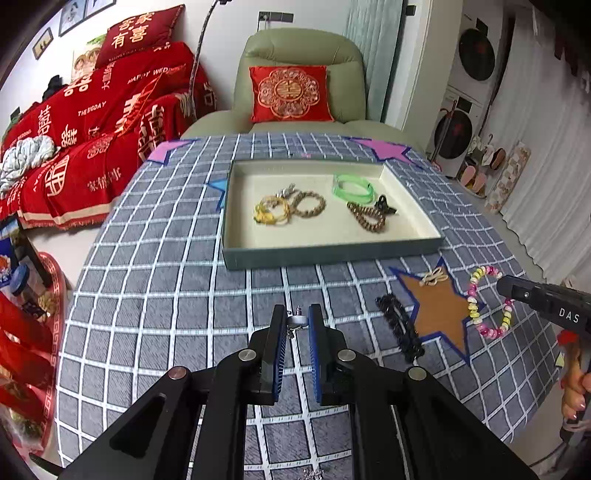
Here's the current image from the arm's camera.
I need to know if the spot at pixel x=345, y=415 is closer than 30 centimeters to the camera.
yes
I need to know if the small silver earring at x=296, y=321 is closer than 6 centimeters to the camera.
no
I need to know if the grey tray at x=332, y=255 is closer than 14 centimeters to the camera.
no
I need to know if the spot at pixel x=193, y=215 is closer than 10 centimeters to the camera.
no
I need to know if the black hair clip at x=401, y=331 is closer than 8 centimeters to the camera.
no
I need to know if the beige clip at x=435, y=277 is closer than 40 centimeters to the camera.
yes
